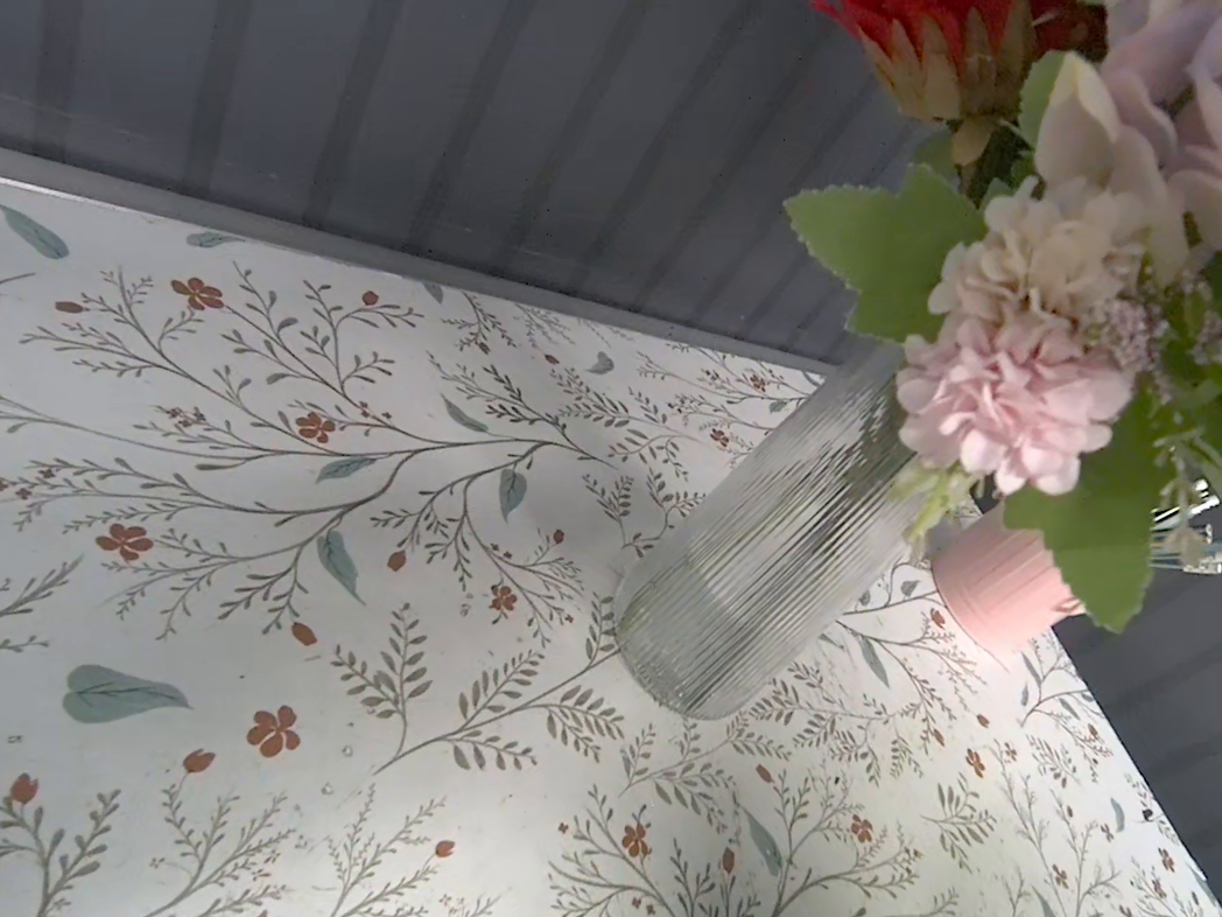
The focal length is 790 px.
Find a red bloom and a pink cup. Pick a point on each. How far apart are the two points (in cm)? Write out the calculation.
Red bloom: pixel (953, 39), depth ≈ 21.0 cm
Pink cup: pixel (1006, 597), depth ≈ 55.1 cm
Offset across the image ≈ 22.4 cm
Depth offset = 55.1 - 21.0 = 34.1 cm
Total distance = √(offset across the image² + depth offset²) = √(22.4² + 34.1²) = 40.8 cm
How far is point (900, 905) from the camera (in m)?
0.389
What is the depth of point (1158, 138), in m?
0.138
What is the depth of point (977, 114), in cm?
22.2
